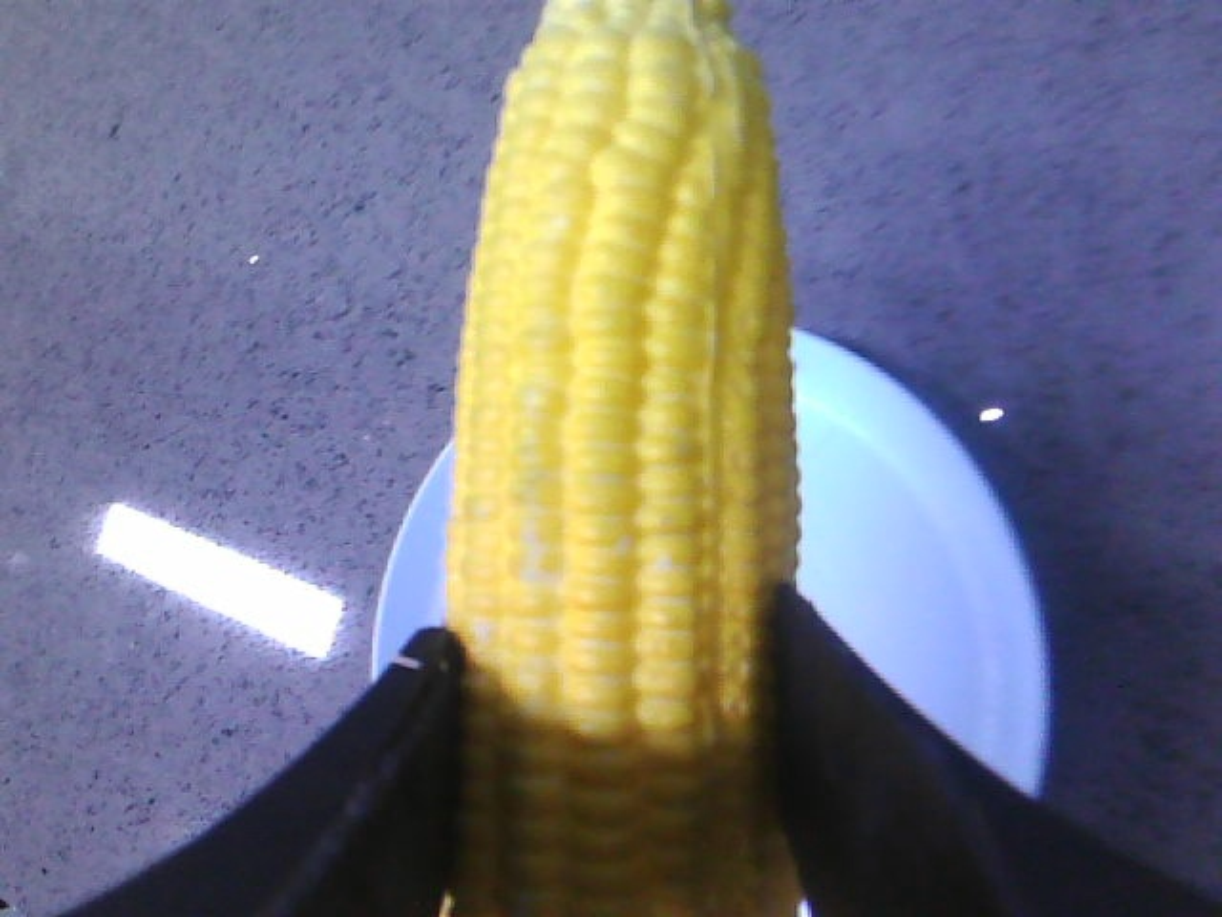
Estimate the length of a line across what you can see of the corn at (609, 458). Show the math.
True size ≈ 4.4 cm
Edges: (456, 459), (792, 457)
Apparent size = √((792 − 456)² + (459 − 457)²) = 336 px
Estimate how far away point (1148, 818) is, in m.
0.205
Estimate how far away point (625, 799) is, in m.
0.102
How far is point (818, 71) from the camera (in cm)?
29.6
